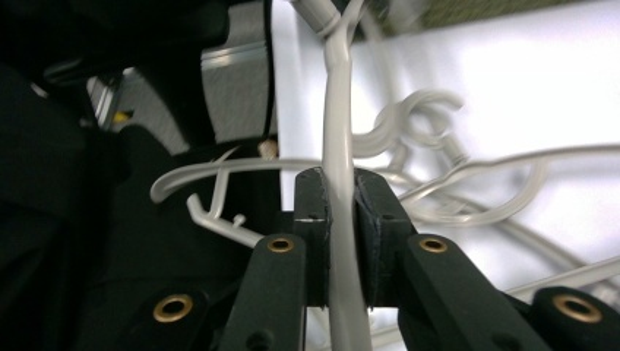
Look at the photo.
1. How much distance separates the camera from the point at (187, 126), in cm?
About 57.5 centimeters.
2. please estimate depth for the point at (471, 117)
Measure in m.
About 0.302 meters.
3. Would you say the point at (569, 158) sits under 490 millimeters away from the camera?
Yes.
